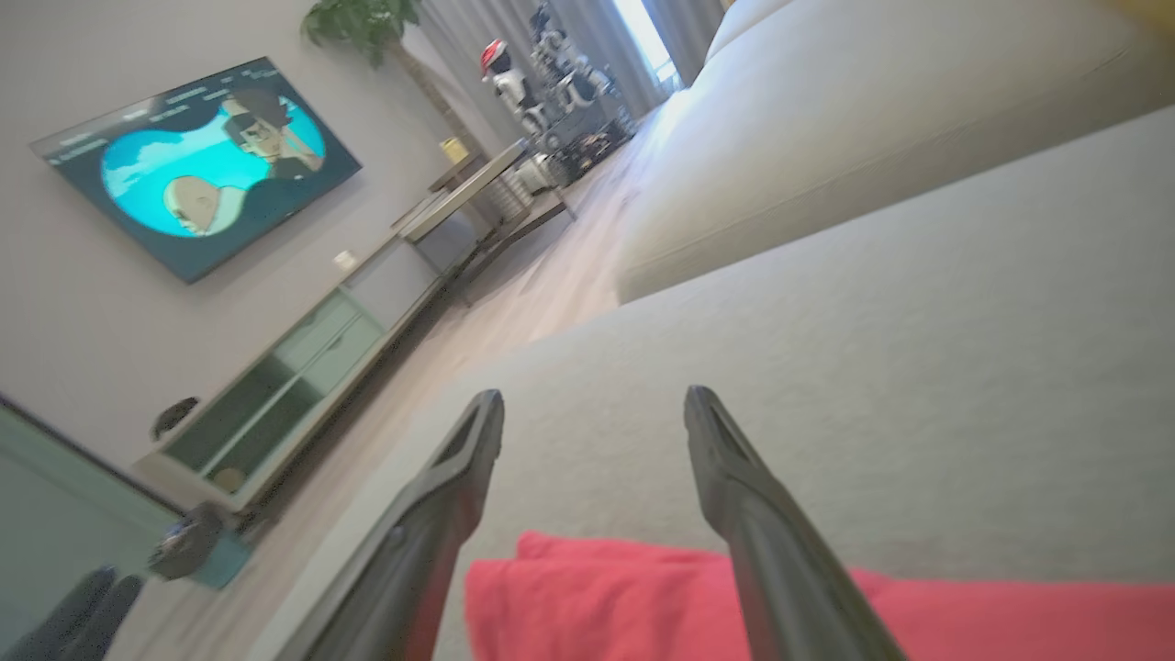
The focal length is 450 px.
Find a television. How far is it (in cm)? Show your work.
Pixel: (197, 160)
Edges: (154, 95), (254, 243)
Apparent size = √((254 − 154)² + (243 − 95)²) = 179 px
True size ≈ 77.8 cm
Distance = focal length × true size ÷ apparent size = 450 × 77.8 ÷ 179 = 195.6 cm
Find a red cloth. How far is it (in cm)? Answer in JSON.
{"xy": [643, 597], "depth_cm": 13.6}
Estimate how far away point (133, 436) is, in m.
1.744
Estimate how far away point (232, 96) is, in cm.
219.6
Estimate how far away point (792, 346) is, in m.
0.234
